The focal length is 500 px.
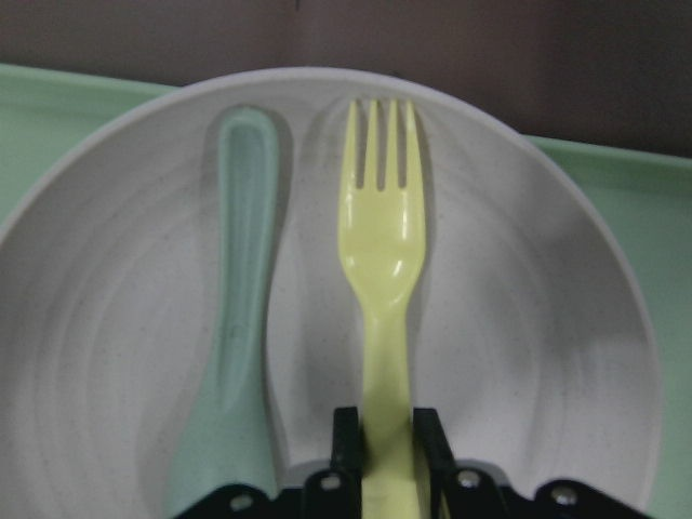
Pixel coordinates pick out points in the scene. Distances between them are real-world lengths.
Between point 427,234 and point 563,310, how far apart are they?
4.8 centimetres

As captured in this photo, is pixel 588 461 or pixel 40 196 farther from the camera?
pixel 588 461

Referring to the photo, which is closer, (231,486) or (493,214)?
(231,486)

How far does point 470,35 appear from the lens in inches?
6.30

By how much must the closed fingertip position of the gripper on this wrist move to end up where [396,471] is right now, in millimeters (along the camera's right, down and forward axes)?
(2, 3, -15)

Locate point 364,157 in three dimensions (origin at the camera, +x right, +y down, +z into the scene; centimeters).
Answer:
(0.5, -3.0, 14.6)

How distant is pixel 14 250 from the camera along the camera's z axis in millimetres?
132

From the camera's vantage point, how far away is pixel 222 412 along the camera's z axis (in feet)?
0.51

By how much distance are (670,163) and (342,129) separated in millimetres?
105

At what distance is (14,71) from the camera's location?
0.15 metres

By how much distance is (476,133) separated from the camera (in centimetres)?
13.6

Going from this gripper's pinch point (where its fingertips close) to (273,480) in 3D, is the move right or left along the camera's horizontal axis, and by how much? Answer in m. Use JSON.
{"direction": "left", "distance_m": 0.036}

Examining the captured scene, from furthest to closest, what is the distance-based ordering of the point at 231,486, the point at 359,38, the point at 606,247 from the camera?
the point at 359,38, the point at 606,247, the point at 231,486

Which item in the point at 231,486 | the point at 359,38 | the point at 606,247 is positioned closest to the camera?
the point at 231,486

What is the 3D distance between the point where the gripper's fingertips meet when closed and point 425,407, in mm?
17

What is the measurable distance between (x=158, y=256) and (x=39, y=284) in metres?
0.03

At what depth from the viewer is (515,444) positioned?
0.17m

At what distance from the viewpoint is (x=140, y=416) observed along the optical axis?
0.16m

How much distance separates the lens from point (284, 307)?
158 mm

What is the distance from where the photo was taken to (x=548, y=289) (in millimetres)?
156

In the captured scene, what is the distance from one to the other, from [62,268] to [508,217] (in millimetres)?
132

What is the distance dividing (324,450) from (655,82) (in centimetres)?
16.3

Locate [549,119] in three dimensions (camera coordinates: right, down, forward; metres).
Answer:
(0.066, -0.047, 0.165)

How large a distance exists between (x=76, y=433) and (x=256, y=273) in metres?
0.08

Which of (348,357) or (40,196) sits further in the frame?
(348,357)

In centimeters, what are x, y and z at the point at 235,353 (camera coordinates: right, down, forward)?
(-3.4, 2.8, 15.4)
